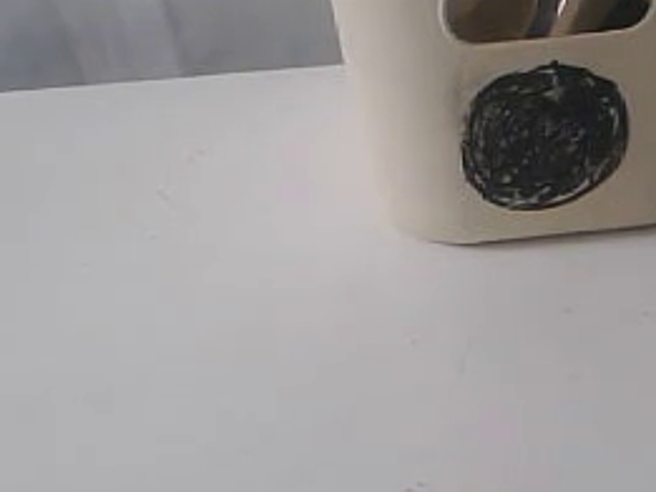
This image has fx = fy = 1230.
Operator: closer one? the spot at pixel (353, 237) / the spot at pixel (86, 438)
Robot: The spot at pixel (86, 438)
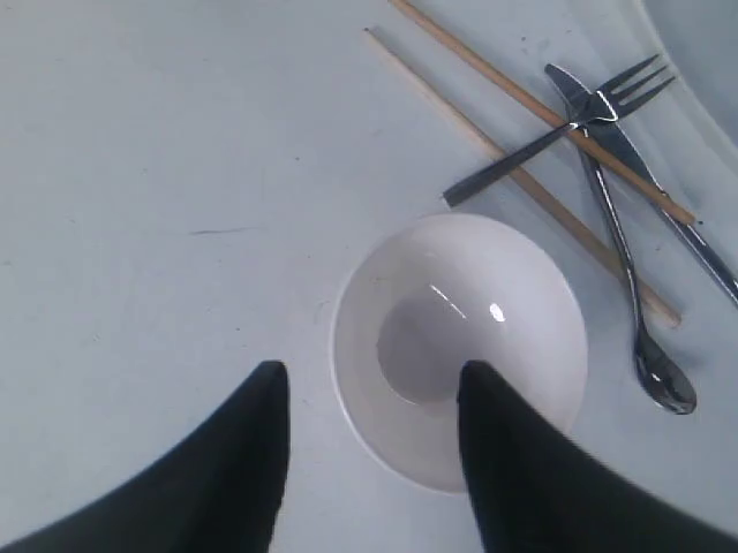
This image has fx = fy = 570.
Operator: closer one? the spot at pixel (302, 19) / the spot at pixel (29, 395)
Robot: The spot at pixel (29, 395)
